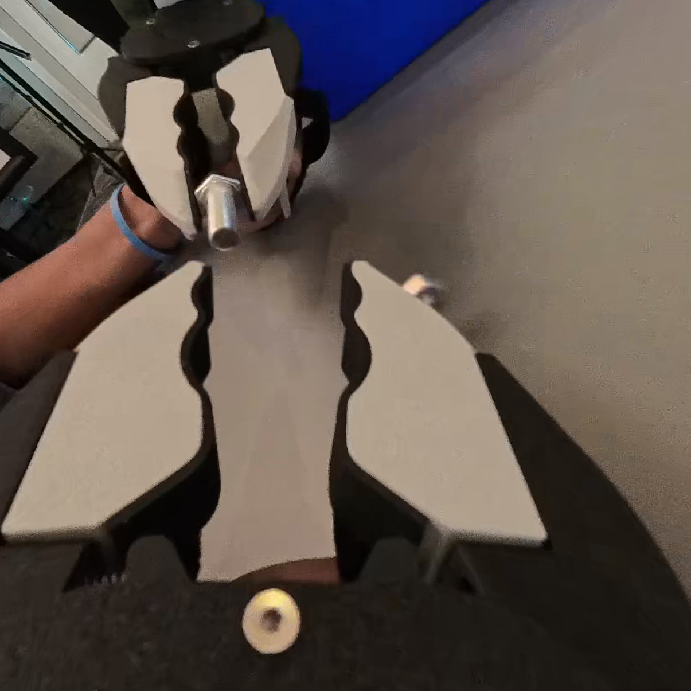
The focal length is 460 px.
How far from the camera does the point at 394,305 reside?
0.110 m

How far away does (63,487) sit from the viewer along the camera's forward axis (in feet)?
0.208

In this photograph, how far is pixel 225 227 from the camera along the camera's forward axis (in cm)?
13.2

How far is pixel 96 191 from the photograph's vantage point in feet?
12.183

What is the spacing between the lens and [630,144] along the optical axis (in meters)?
0.191

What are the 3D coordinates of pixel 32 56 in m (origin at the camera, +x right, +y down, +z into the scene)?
(-2.886, -2.666, 3.597)

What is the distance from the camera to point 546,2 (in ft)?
0.872

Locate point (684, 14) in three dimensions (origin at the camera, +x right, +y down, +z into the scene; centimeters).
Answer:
(14.2, -14.4, 20.9)

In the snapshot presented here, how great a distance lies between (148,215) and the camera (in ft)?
1.056

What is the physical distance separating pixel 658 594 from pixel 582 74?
0.234 m

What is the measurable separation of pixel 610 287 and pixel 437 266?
0.216 ft

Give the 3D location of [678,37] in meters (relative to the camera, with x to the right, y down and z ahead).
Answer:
(0.135, -0.131, 0.204)

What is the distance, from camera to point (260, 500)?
198 millimetres

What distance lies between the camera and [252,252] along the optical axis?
30.1 cm

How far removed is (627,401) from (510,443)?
0.086 m
